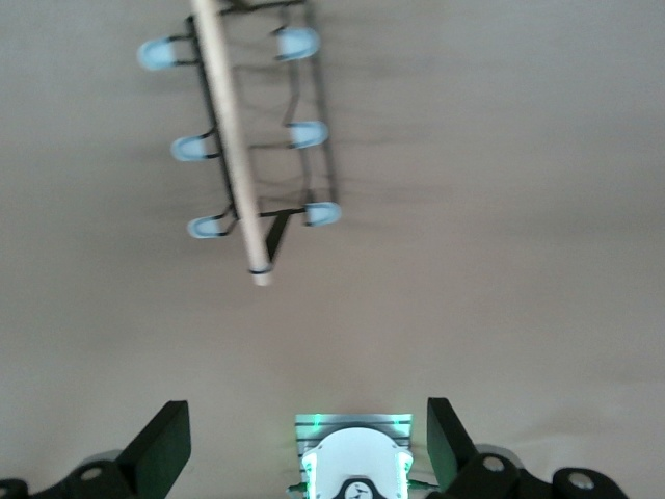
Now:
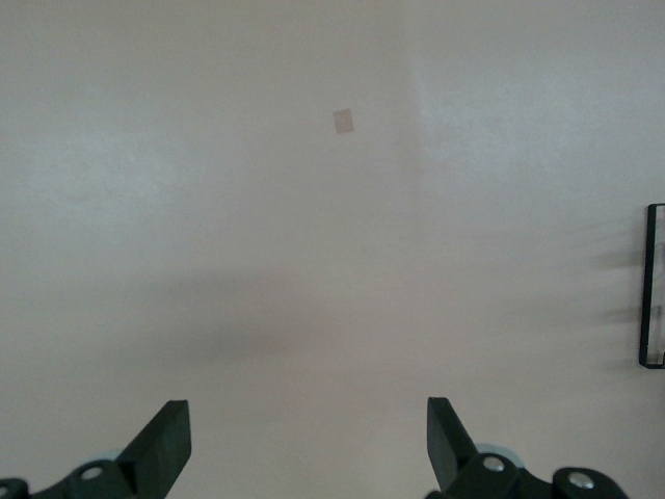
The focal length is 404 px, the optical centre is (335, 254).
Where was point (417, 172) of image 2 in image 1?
[435, 18]
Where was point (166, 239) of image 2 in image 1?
[121, 96]
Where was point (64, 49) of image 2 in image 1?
out of view
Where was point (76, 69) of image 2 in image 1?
out of view
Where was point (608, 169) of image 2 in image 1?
out of view
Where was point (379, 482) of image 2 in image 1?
[364, 361]
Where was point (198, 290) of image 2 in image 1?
[167, 162]
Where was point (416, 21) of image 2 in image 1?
out of view
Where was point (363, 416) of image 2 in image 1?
[351, 301]
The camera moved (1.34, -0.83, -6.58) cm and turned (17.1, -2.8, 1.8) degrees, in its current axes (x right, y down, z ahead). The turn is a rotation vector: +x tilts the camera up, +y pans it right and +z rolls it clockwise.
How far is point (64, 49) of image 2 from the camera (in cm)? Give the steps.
In image 1: out of view, so can't triangulate
Depth: about 53.6 cm
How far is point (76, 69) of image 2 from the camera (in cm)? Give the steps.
In image 1: out of view, so can't triangulate
Depth: about 53.9 cm
